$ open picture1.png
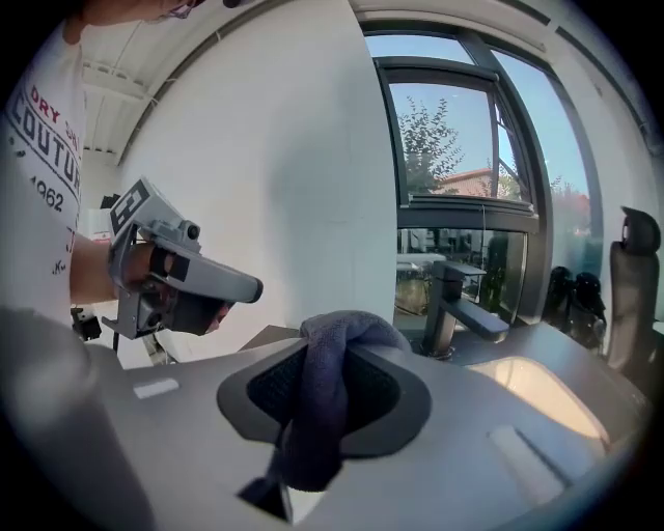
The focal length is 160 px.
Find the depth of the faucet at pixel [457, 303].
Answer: 0.213 metres
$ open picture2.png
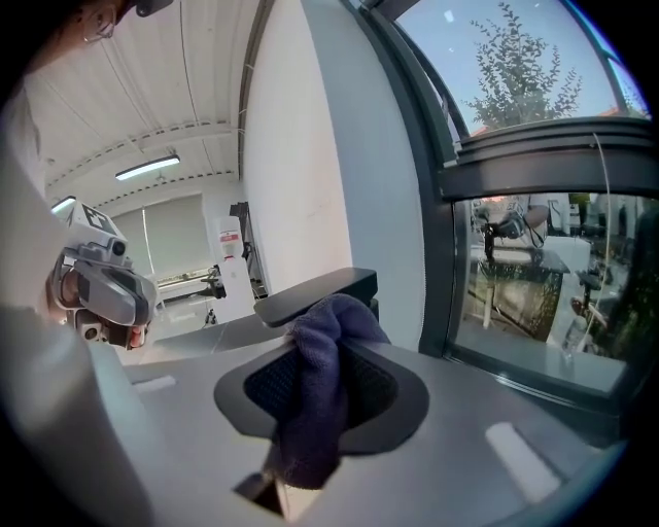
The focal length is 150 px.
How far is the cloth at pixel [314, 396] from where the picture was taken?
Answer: 0.089 metres
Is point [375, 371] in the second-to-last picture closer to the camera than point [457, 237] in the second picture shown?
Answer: Yes
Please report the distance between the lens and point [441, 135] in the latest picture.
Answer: 0.268 metres
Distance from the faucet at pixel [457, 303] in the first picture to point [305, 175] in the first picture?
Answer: 0.421 metres
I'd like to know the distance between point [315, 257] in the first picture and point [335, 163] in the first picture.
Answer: 0.234 metres
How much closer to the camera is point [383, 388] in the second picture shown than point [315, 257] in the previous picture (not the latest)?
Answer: 0.320 metres
